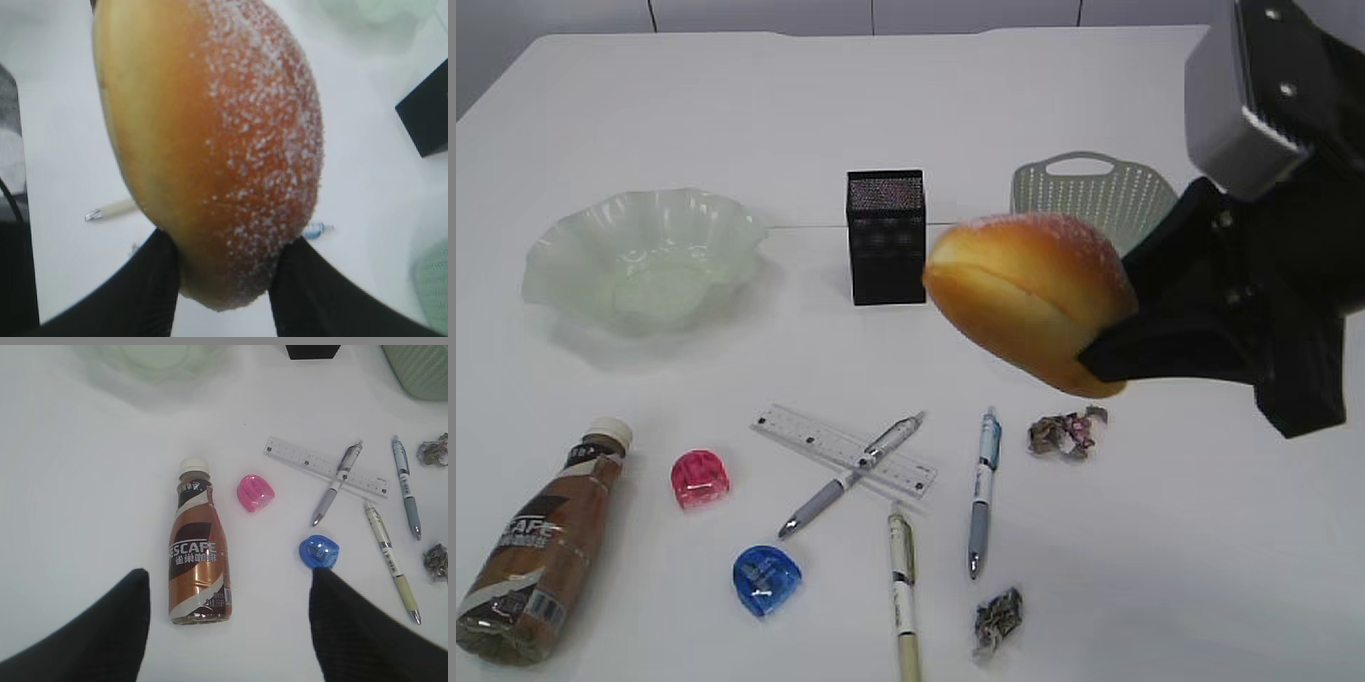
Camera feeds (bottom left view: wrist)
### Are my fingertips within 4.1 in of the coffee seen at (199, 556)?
no

